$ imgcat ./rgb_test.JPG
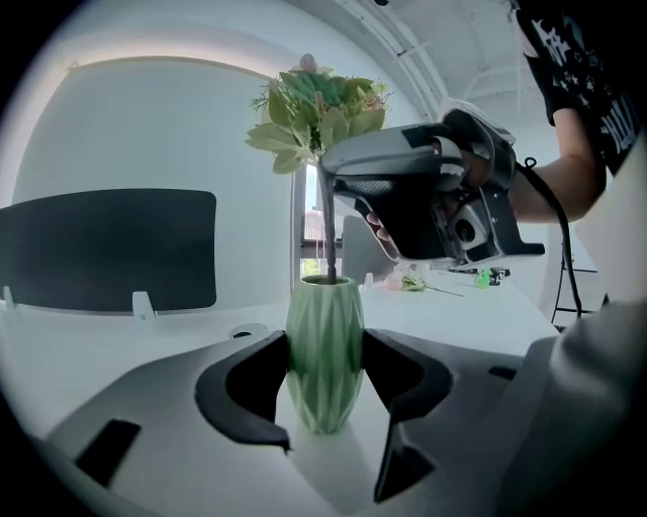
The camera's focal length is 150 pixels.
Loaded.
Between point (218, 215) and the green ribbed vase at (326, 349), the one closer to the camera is the green ribbed vase at (326, 349).
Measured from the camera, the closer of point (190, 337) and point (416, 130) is point (416, 130).
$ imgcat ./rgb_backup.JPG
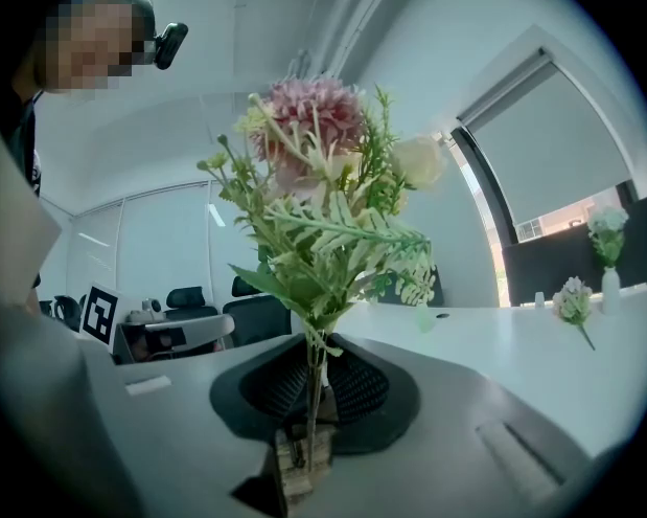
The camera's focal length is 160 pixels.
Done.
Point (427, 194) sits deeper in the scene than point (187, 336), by 747 mm.
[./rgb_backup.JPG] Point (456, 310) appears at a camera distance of 639 mm.
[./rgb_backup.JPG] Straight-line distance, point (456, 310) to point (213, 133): 2896 mm.
